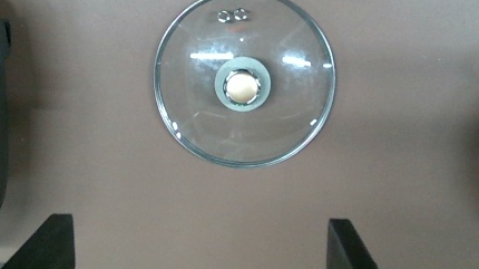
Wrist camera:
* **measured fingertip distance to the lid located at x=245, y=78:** 36.1 centimeters.
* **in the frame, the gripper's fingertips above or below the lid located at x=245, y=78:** Below.
